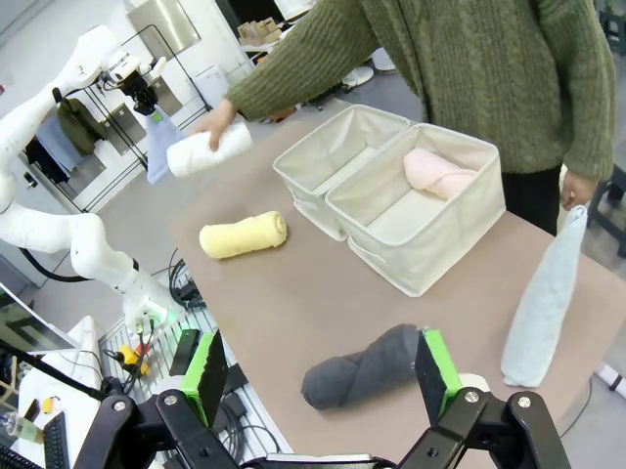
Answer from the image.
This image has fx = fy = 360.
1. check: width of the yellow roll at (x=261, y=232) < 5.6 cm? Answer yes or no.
no
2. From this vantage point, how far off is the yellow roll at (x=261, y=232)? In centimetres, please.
80.6
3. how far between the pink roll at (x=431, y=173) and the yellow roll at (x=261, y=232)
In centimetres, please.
39.6
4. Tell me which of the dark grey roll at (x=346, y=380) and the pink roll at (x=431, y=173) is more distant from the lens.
pink roll
